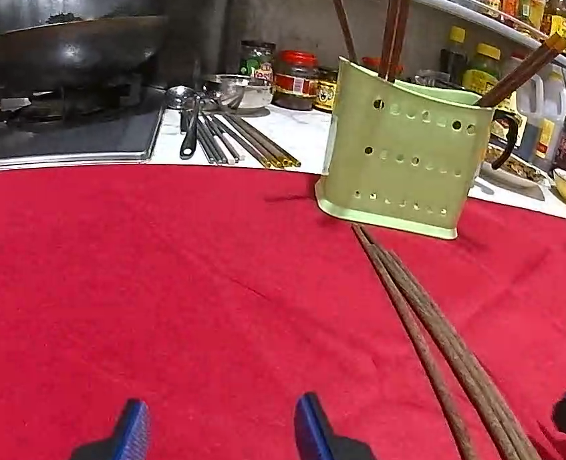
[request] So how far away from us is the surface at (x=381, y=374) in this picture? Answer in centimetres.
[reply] 20.8
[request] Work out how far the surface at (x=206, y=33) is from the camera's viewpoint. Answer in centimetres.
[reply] 74.0
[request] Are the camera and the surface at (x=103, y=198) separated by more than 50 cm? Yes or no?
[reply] no
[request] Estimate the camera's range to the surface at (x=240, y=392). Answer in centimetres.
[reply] 18.2
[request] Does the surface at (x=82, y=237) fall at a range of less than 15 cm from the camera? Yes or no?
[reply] no
